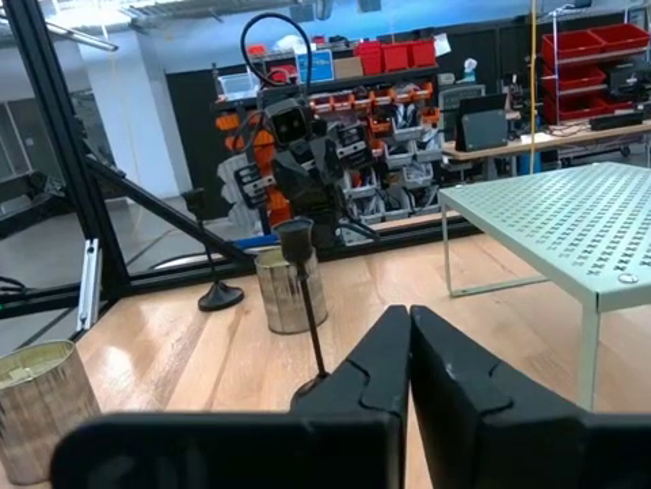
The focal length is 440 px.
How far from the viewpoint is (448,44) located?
3728 millimetres

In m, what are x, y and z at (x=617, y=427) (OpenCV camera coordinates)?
(0.023, 0.014, 0.033)

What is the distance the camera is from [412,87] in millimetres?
2268

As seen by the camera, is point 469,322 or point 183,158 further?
point 183,158

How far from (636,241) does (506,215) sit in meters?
0.12

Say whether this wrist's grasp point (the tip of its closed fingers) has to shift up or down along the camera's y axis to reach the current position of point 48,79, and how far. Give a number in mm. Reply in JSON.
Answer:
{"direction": "up", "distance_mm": 260}

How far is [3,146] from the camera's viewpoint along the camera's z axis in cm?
442.4

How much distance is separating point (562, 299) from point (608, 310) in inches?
11.74

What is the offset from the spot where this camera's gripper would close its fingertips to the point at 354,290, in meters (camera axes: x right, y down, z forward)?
(0.023, 0.045, 0.516)

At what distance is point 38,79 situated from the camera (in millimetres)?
672

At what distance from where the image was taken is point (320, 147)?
558 millimetres

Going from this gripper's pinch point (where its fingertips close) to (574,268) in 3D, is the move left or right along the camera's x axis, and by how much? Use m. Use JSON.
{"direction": "right", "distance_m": 0.127}

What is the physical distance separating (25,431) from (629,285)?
43.4cm

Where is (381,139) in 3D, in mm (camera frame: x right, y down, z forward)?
(307, -563, 2343)

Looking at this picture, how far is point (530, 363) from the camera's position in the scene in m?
0.39

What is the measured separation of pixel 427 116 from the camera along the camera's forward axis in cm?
232.8

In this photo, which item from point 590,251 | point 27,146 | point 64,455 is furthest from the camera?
point 27,146

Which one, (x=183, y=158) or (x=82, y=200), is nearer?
(x=82, y=200)

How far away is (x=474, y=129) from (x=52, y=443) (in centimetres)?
224.4

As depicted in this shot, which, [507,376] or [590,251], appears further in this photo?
[590,251]

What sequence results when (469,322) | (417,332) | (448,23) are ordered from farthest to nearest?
(448,23), (469,322), (417,332)

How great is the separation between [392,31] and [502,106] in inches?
77.46

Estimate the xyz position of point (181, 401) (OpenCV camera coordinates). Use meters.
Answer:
(-0.139, 0.153, 0.438)

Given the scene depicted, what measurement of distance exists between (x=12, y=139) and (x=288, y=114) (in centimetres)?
489.7

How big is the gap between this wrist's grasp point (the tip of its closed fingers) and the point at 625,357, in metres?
0.37

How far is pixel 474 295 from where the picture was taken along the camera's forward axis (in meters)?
0.54

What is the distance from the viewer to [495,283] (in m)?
0.56
